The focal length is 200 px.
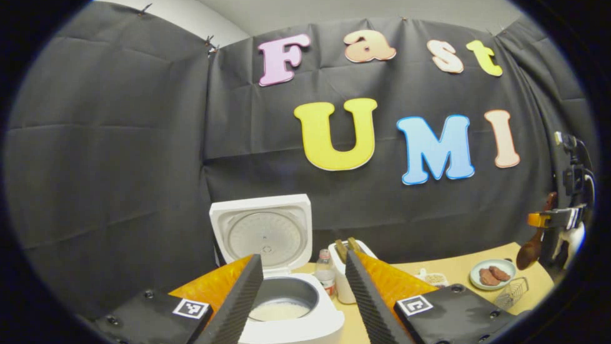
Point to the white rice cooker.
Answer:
(290, 331)

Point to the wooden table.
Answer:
(456,266)

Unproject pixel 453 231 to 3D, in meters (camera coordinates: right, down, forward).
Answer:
(0.662, 0.304, 0.669)

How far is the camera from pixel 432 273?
54.6cm

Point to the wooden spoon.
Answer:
[528, 253]

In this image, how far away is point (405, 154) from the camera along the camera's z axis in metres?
0.734

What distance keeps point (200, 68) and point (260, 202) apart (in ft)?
3.515

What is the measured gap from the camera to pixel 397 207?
2.478ft

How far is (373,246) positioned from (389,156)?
0.441 m

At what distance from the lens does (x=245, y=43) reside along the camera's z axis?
0.942m

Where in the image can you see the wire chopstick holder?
(509,294)

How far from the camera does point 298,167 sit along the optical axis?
0.867 m

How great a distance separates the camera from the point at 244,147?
934 millimetres

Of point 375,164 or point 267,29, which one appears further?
point 267,29

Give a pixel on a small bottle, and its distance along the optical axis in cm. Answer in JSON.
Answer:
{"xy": [327, 269], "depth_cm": 53.4}

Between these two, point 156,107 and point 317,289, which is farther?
point 156,107

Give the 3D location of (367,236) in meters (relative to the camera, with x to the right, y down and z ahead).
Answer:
(0.267, 0.318, 0.794)

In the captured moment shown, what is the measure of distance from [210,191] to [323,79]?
868 mm

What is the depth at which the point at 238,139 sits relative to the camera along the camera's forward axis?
0.942 meters

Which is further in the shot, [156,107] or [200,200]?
[200,200]

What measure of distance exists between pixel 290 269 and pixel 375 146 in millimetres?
606

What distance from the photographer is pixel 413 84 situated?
2.276 feet
